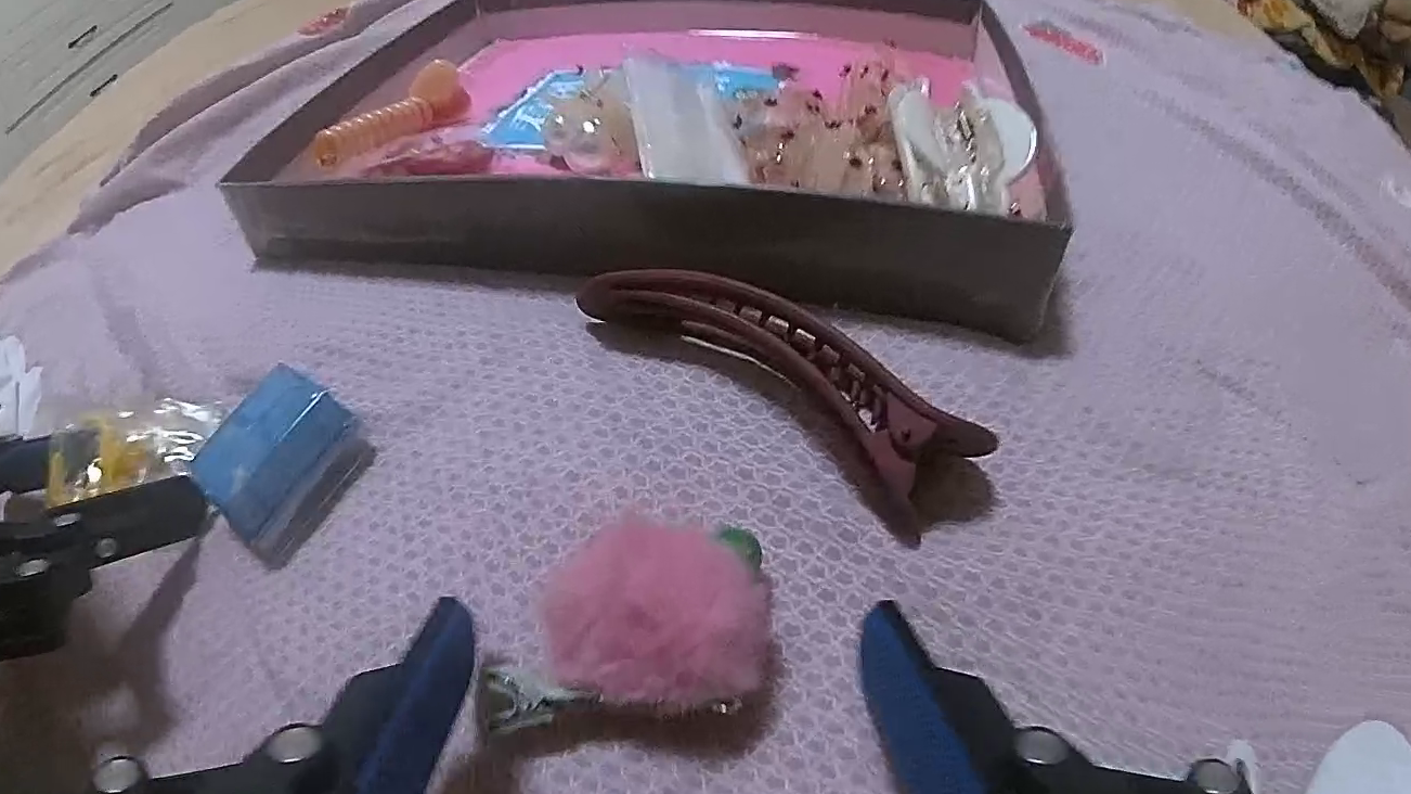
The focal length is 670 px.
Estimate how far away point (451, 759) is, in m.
0.116
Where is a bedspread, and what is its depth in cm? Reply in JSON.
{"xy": [1162, 338], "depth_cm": 15.9}
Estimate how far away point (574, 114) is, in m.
0.224
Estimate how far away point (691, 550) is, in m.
0.113
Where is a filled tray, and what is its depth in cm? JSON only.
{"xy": [652, 241], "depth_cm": 18.1}
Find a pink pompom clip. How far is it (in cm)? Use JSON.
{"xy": [652, 626], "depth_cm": 10.6}
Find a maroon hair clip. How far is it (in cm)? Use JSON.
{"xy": [829, 367], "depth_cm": 14.3}
